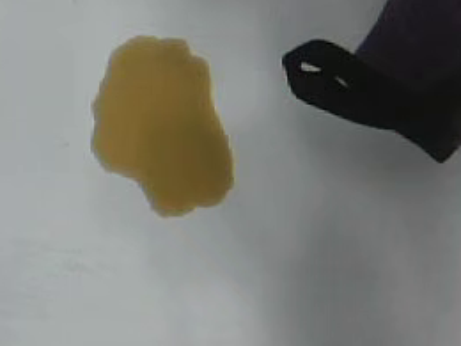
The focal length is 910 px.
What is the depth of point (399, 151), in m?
0.305
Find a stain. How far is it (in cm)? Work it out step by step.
Location: (160, 137)
Opposite edges: (132, 39), (180, 215)
Span in the image = sqrt((180 - 132)**2 + (215 - 39)**2) = 182 px
Real span ~ 7.0 cm
Distance from the camera = focal length * real span / span in the image = 910 * 7.0 / 182 = 35.0 cm
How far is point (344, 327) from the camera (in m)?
0.320
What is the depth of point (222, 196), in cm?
34.0
